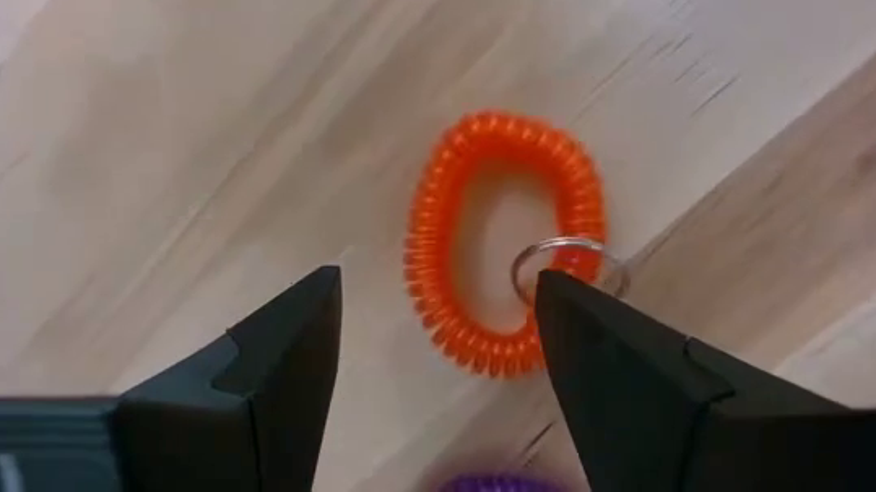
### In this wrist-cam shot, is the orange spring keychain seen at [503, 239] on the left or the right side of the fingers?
right

